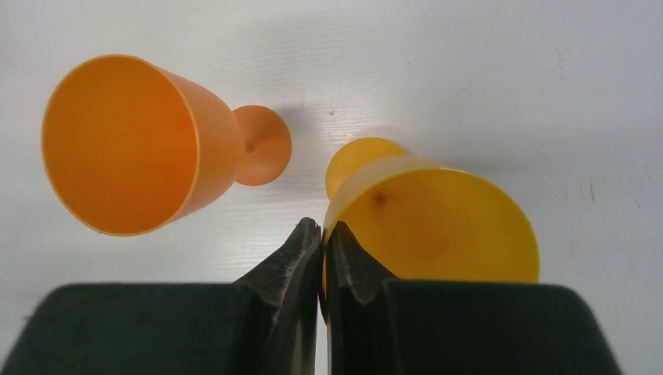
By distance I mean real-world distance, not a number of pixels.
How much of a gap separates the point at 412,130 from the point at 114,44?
0.298m

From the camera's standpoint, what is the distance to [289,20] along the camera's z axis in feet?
0.982

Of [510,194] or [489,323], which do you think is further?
[510,194]

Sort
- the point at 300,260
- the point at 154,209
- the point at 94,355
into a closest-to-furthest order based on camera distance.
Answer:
the point at 94,355, the point at 300,260, the point at 154,209

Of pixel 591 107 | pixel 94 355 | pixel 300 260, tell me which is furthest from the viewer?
pixel 591 107

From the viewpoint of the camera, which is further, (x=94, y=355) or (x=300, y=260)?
(x=300, y=260)

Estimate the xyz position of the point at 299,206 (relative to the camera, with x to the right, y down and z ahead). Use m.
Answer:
(-0.027, 0.020, 0.320)

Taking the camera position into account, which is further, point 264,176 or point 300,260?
point 264,176

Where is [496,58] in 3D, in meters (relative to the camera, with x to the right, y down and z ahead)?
(0.139, -0.106, 0.279)

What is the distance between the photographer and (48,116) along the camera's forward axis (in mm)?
154

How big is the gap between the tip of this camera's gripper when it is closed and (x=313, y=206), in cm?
16.9

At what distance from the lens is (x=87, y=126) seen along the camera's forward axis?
17.5cm

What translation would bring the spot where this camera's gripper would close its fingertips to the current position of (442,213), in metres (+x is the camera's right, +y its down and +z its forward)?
(0.057, -0.005, 0.011)

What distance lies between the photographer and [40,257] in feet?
1.211

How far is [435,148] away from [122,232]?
0.790 ft

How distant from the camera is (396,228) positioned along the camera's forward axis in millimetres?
172

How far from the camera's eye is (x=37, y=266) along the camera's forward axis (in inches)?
14.61

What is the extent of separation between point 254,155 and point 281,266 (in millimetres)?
237

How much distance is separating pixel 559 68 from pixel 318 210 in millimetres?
236

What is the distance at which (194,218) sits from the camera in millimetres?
337

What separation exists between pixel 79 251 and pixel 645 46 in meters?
0.557

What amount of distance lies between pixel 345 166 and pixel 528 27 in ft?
0.612

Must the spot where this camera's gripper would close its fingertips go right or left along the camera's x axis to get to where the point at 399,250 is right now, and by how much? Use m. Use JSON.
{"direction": "right", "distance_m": 0.038}

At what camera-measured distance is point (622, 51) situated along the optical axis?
264 mm

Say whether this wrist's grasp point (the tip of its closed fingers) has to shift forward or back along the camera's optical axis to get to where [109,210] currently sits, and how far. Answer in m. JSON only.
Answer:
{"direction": "forward", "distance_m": 0.026}

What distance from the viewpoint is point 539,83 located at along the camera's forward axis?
27.6cm

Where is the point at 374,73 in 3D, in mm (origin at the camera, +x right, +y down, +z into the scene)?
(40, -99, 294)
